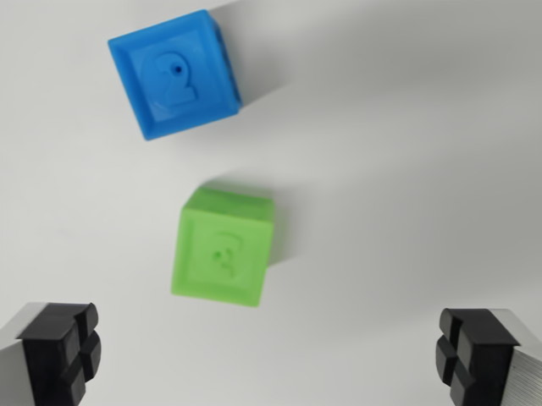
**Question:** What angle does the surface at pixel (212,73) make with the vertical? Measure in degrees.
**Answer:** 81°

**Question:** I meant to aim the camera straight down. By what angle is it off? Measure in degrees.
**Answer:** 15°

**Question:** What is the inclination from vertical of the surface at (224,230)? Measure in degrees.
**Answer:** 90°

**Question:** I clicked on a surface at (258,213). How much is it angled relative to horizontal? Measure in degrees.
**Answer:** 90°

